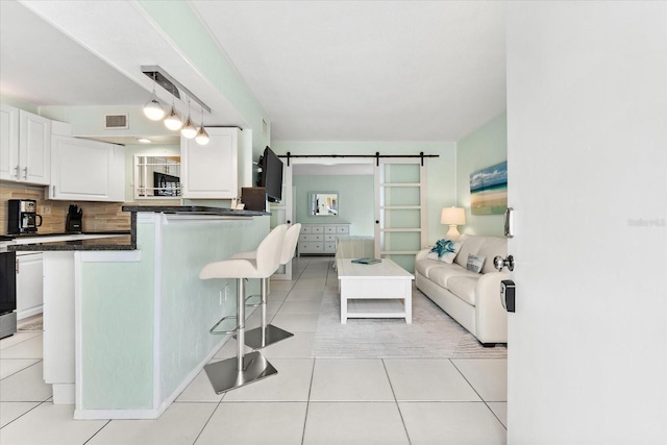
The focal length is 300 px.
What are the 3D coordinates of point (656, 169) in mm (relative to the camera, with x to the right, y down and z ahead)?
(648, -107, 602)

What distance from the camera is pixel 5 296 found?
2.78 meters

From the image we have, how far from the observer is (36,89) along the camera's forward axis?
10.5 feet

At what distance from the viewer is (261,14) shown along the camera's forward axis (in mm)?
2061

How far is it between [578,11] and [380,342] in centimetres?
240

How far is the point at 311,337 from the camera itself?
2.69 meters

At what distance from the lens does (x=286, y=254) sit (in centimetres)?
257

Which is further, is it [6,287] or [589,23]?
[6,287]

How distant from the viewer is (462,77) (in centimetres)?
300

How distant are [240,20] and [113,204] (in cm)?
343

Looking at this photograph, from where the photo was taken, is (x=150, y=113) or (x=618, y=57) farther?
(x=150, y=113)

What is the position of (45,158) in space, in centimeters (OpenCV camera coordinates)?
(-335, -74, 348)

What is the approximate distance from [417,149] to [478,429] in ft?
15.5

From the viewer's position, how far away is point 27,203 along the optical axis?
11.1ft

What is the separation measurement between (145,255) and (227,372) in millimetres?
989

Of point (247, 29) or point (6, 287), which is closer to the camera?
point (247, 29)

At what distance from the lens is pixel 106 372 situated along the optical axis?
1582 mm

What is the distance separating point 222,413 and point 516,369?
1.48m

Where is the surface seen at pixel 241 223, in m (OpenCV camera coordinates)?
(-0.93, 0.01, 3.03)

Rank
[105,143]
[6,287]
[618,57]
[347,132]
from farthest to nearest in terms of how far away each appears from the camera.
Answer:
[347,132], [105,143], [6,287], [618,57]

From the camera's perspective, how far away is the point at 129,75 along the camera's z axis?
2.27 metres

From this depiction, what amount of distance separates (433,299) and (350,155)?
290 centimetres

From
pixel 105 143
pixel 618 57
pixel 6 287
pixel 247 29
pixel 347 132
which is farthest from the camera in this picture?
pixel 347 132
